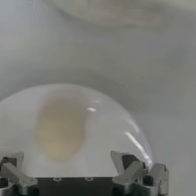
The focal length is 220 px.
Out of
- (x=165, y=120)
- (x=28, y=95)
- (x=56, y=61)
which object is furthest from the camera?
(x=165, y=120)

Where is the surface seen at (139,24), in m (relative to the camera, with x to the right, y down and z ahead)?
(0.065, -0.118, 0.381)

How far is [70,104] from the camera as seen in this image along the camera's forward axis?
1.086 feet

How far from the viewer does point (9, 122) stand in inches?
11.97

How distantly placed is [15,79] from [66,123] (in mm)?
102

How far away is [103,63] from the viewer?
0.362 metres

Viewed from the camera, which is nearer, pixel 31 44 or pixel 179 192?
pixel 31 44

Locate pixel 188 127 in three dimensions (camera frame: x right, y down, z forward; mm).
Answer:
(153, 52, 412)

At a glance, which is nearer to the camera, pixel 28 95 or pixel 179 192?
pixel 28 95

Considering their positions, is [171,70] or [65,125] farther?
[171,70]

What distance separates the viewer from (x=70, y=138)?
34.0 cm

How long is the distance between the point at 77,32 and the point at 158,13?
142mm

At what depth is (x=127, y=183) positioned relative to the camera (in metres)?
0.155

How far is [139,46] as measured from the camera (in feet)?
1.253

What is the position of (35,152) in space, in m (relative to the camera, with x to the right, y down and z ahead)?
(-0.096, 0.082, 0.324)

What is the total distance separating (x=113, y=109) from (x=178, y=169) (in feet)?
0.551

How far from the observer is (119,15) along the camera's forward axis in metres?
0.369

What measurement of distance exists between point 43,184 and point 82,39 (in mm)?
252

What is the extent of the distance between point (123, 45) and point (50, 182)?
272mm

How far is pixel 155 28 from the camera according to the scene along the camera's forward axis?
1.282ft

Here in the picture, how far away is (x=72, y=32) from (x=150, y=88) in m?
0.158

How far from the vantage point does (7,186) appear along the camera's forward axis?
0.136 meters

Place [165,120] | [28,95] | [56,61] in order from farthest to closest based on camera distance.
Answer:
[165,120] → [56,61] → [28,95]
